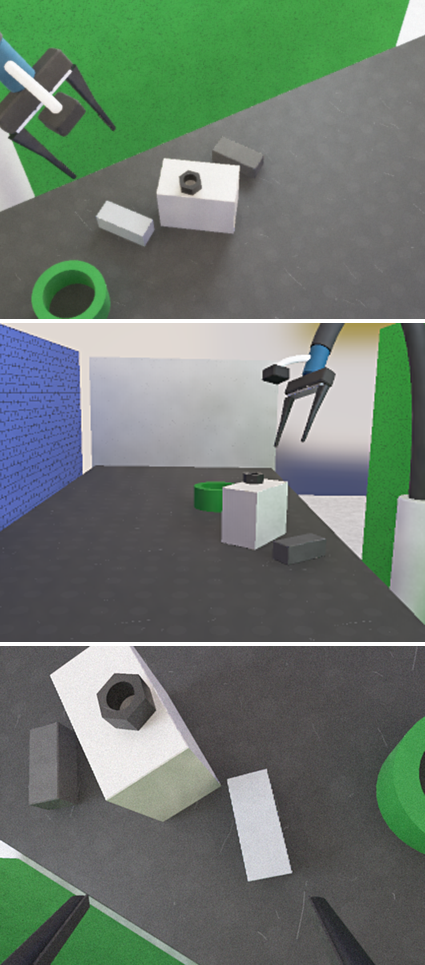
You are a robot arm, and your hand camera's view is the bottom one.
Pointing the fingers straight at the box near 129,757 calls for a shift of 2.1 in left and 1.7 in up.
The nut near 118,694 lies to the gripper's left.
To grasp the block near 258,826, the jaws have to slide right.
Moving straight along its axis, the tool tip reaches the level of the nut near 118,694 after 4.7 in.
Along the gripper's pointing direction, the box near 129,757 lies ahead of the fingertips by 4.1 in.
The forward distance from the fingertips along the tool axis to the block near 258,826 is 4.9 in.
